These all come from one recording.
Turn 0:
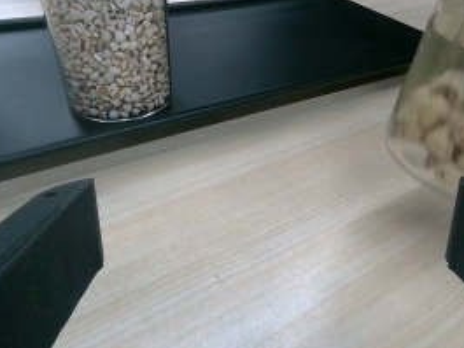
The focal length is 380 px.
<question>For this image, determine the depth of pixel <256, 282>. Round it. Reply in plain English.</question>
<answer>Its depth is about 17 cm.</answer>
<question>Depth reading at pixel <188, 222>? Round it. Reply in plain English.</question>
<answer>Roughly 19 cm from the viewpoint.</answer>
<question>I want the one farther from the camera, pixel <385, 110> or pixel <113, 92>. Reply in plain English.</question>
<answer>That would be pixel <385, 110>.</answer>
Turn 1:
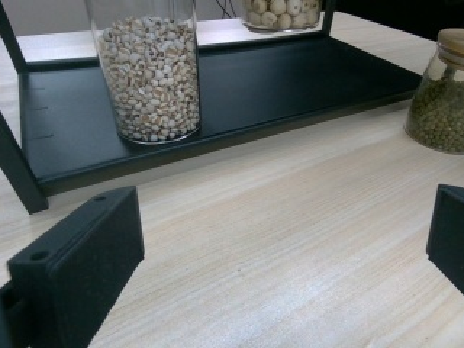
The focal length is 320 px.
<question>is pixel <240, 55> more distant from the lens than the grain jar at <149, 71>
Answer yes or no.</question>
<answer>yes</answer>
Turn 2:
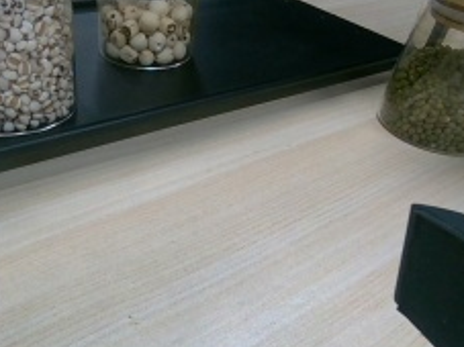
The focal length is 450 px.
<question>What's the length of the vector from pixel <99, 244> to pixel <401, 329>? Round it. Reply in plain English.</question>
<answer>About 12 cm apart.</answer>
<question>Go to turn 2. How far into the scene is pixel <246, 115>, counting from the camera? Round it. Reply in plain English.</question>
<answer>Somewhere near 30 cm.</answer>
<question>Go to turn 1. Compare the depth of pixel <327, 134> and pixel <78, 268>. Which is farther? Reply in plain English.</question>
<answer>Probably pixel <327, 134>.</answer>
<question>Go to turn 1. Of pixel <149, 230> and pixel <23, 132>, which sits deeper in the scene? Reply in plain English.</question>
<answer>Pixel <23, 132> is deeper.</answer>
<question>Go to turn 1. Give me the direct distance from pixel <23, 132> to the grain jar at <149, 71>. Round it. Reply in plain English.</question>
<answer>roughly 12 cm</answer>
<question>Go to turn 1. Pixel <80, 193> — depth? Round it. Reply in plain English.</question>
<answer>Maybe 22 cm.</answer>
